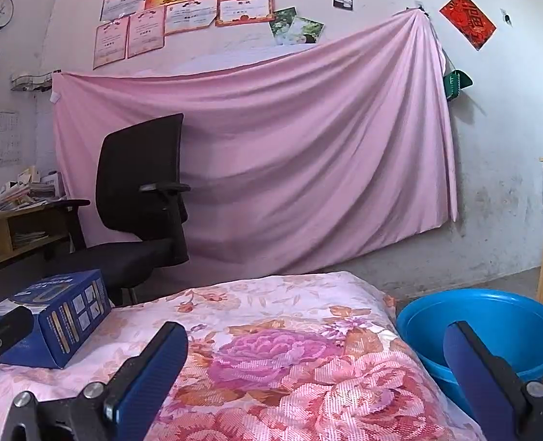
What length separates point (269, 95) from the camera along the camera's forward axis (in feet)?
3.89

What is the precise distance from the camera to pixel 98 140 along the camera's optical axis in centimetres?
116.6

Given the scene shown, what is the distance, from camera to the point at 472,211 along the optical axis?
4.336 ft

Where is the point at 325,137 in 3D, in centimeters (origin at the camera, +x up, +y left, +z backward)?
(35.4, -22.1, -121.7)

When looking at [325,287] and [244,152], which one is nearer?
[325,287]

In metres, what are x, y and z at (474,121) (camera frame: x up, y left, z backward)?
(0.557, -1.057, -1.258)

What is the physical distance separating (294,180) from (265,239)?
0.27 meters

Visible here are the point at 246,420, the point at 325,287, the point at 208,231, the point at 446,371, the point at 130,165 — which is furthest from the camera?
the point at 208,231

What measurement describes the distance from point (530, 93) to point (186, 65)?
78.77 inches

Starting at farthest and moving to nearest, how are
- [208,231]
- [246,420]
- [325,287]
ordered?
[208,231], [325,287], [246,420]

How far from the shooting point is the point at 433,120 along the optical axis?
118.2 cm

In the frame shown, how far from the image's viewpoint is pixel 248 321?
380mm

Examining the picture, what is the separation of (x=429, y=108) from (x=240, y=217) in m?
1.00

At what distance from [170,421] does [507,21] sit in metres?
2.38

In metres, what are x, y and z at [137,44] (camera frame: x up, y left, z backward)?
(0.874, 0.693, -1.186)

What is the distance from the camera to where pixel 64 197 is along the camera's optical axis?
1120mm

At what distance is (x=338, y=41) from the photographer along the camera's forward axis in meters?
1.17

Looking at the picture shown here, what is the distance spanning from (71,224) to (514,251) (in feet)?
7.62

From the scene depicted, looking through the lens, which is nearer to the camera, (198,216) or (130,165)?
(130,165)

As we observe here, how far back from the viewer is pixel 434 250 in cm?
134.8

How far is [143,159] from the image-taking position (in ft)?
3.60

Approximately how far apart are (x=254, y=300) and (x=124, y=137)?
1.03 m
